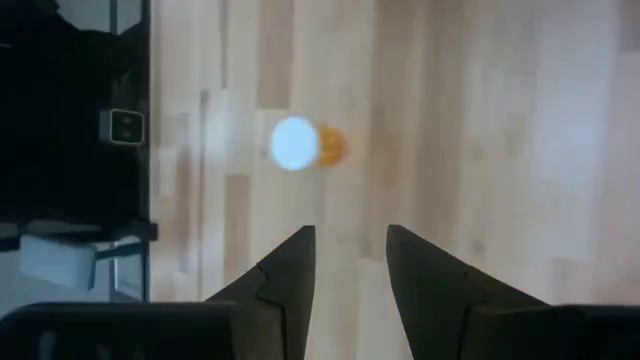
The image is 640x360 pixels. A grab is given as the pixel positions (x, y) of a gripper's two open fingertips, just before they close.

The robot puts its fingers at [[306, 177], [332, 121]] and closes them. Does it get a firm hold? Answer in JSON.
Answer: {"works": true}

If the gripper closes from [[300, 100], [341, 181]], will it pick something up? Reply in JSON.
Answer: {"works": true}

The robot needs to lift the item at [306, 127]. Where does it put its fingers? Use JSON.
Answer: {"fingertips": [[306, 180], [314, 109]]}

